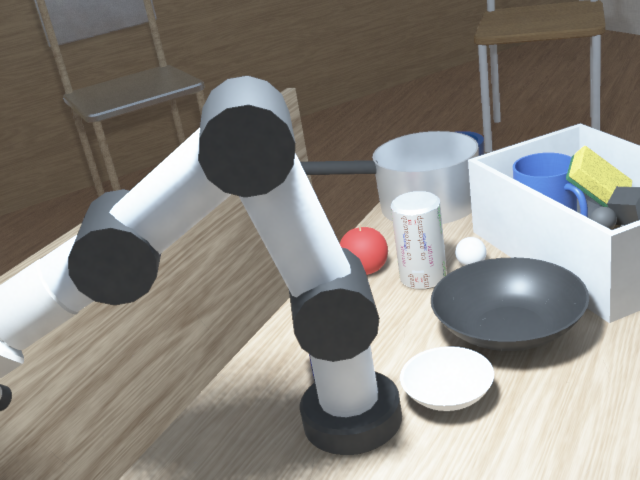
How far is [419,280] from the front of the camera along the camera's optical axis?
105.9cm

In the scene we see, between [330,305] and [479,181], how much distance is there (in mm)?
475

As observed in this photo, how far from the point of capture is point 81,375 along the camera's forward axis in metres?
1.163

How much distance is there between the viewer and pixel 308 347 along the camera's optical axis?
75.0cm

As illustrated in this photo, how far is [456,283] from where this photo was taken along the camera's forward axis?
3.304ft

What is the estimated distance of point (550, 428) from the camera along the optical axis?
2.620 ft

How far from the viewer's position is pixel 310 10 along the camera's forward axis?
11.651ft

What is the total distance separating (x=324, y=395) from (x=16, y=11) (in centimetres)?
265.9

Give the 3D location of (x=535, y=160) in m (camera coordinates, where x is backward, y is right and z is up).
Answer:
(-1.139, 0.315, 0.116)

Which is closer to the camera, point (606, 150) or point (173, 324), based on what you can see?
point (606, 150)

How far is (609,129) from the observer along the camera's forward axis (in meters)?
2.997

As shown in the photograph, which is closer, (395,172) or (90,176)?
(395,172)

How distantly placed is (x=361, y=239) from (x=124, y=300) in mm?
431

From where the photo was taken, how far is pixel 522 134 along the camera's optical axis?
10.138ft

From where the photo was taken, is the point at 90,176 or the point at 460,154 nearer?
the point at 460,154

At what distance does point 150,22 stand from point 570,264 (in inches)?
94.42

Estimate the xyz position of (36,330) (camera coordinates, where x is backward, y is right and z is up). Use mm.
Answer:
(-753, -274, -88)
